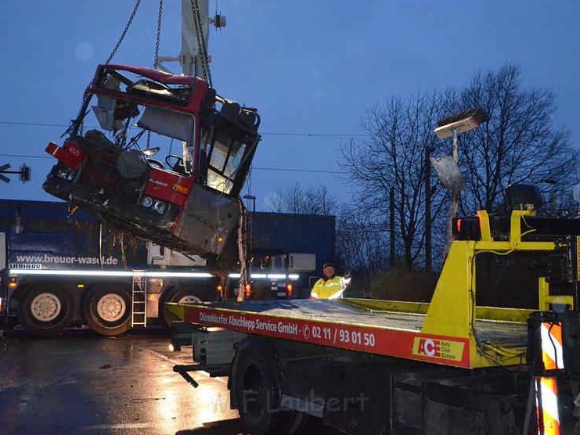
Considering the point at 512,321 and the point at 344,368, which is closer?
the point at 344,368

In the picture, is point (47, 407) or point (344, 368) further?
point (47, 407)

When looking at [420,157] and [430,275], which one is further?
[420,157]

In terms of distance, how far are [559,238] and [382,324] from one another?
190 centimetres

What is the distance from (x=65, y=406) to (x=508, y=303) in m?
9.78

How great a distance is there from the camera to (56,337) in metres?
15.0

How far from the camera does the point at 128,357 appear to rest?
1199 cm

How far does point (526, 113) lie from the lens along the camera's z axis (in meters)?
24.0

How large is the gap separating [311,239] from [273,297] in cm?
444

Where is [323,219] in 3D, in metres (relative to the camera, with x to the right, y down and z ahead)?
(1.13, 0.07, 21.28)

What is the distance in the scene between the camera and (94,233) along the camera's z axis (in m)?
16.2

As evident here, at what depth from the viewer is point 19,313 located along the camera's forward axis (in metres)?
14.7

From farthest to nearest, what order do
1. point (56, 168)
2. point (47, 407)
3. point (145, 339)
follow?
point (145, 339) → point (56, 168) → point (47, 407)

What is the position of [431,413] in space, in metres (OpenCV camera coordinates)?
(0.90, 1.25, 4.03)

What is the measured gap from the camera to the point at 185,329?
7.70 meters

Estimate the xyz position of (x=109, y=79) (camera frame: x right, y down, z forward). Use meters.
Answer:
(-3.00, -2.29, 10.49)

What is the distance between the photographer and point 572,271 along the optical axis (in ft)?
11.3

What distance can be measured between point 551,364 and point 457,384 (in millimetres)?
993

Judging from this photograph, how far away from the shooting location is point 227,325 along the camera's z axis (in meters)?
6.58

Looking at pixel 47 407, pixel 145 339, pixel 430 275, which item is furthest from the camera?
pixel 430 275

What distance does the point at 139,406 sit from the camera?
7.73 m

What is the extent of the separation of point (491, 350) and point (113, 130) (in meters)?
8.11

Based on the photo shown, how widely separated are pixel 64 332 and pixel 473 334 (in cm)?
1481
